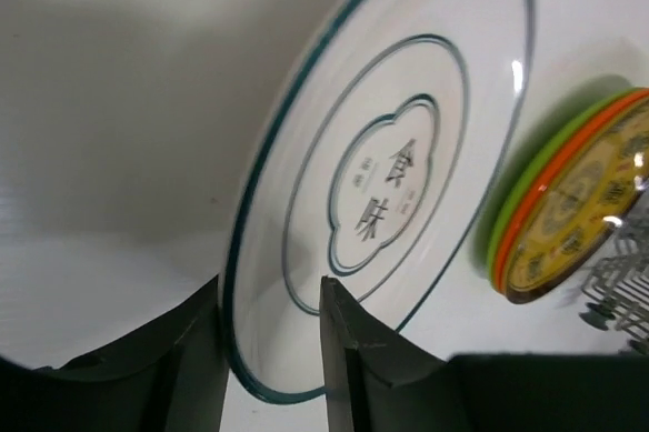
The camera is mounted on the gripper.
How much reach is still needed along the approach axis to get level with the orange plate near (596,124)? 104mm
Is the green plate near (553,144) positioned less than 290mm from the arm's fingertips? yep
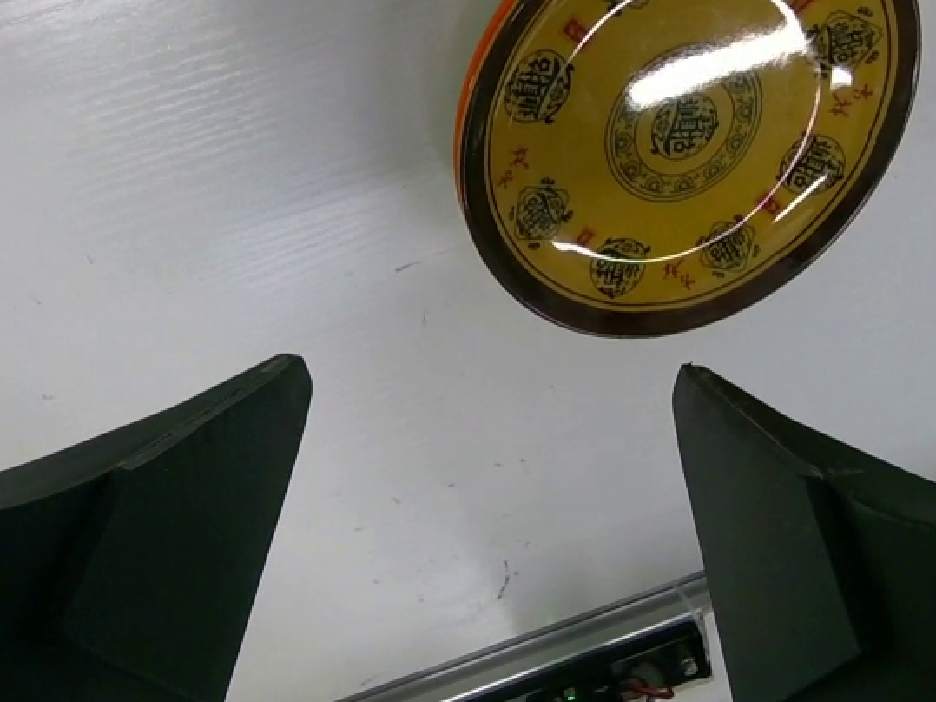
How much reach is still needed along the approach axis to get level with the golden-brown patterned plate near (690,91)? 104mm
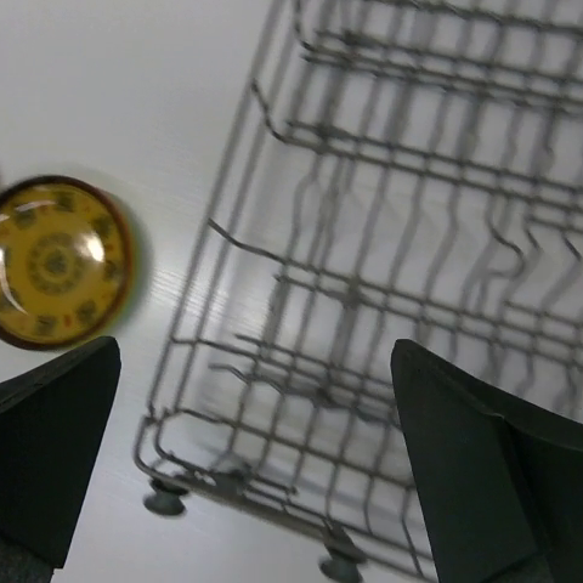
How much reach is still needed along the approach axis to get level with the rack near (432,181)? 234mm
